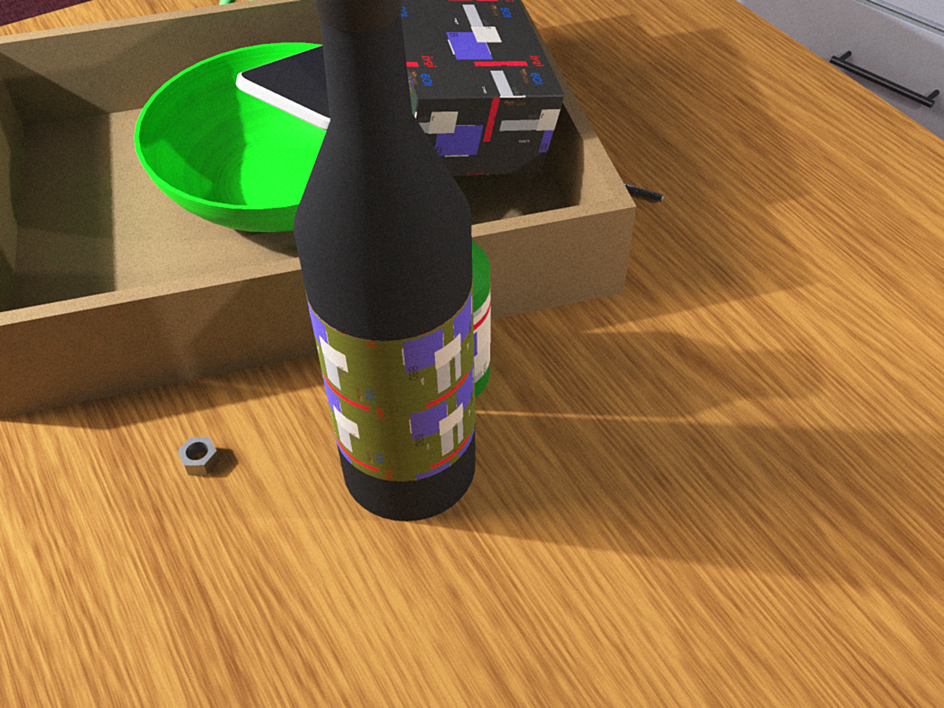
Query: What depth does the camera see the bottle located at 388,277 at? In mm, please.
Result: 394 millimetres, roughly.
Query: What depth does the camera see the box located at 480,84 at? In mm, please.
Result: 602 millimetres, roughly.
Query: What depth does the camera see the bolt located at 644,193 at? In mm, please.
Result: 701 millimetres, roughly.
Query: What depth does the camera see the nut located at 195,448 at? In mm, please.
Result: 563 millimetres, roughly.
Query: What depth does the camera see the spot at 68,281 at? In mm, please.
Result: 655 millimetres, roughly.
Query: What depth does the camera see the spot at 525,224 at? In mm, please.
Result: 579 millimetres, roughly.
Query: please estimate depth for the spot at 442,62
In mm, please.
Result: Around 610 millimetres.
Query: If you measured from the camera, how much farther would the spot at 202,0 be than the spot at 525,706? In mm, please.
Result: Roughly 422 millimetres farther from the camera.
